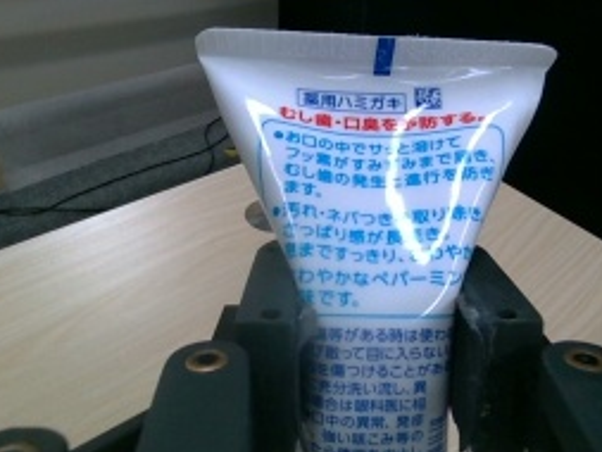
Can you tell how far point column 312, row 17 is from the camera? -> 58.5 in.
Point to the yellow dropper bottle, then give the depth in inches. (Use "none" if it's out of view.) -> none
